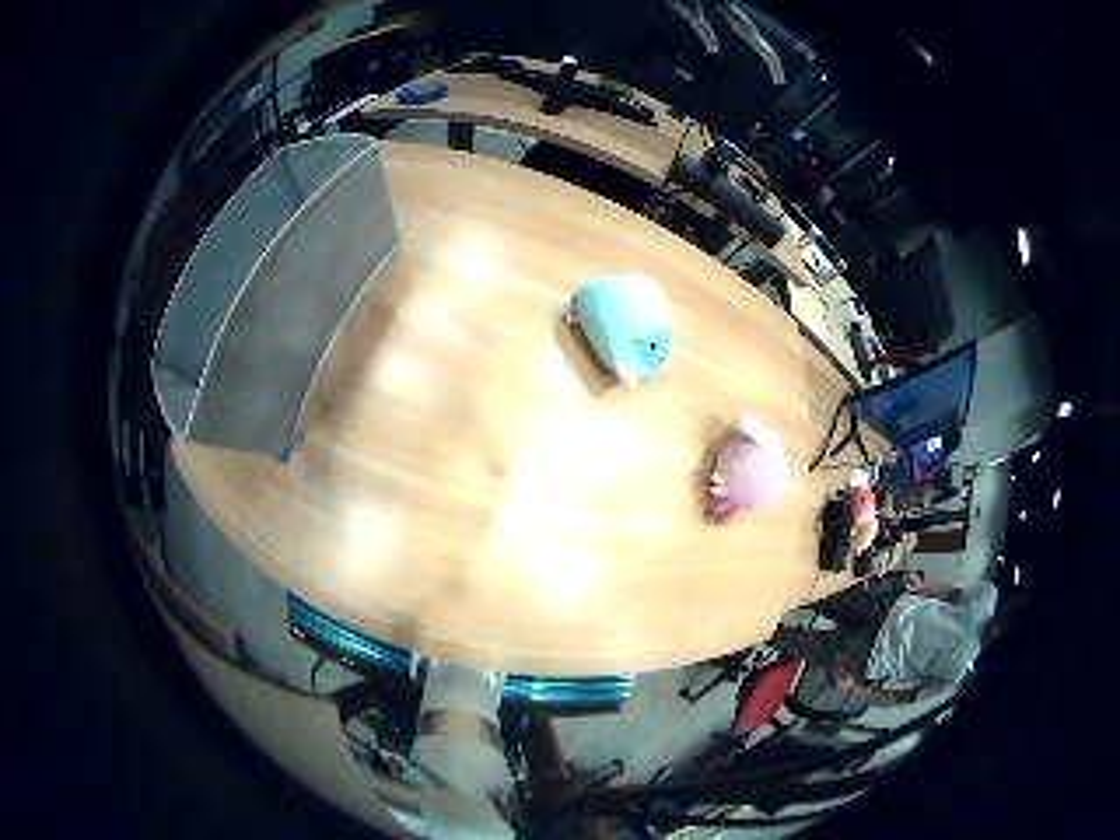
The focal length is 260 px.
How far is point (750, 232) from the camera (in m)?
0.460
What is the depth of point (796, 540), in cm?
37.5
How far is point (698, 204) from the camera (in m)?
0.449
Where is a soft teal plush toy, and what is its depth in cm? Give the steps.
Location: (624, 313)
Edge pixels: (595, 281), (664, 365)
Apparent size = sqrt((664 - 595)^2 + (365 - 281)^2) = 109 px
Real size: about 12.2 cm
Depth = focal length * real size / apparent size = 260 * 12.2 / 109 = 29.1 cm
